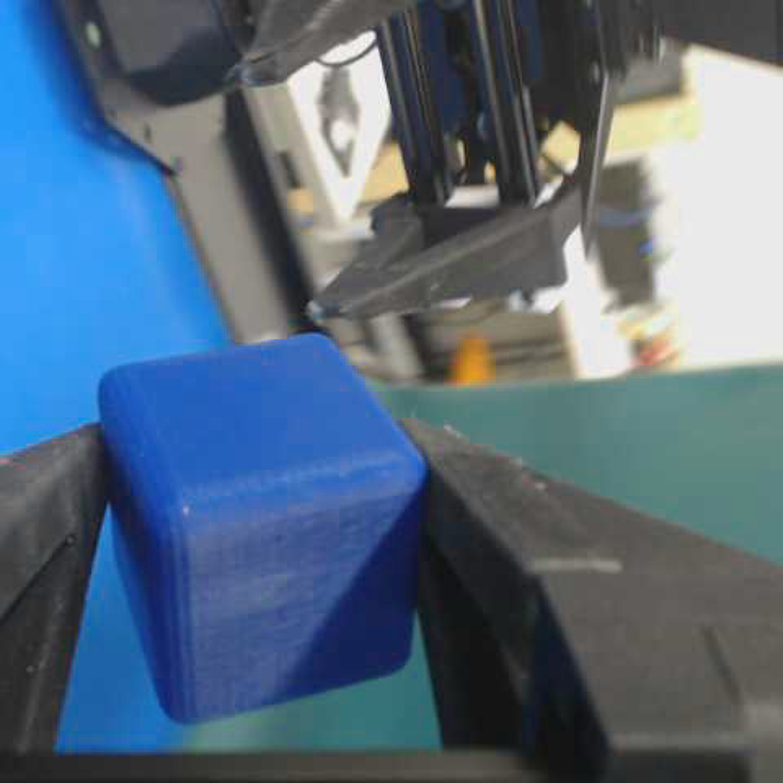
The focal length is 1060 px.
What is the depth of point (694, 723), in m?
0.076
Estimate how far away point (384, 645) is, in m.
0.152
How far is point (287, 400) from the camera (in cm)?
15.6
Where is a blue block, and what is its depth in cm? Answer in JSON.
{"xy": [269, 482], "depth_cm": 13.7}
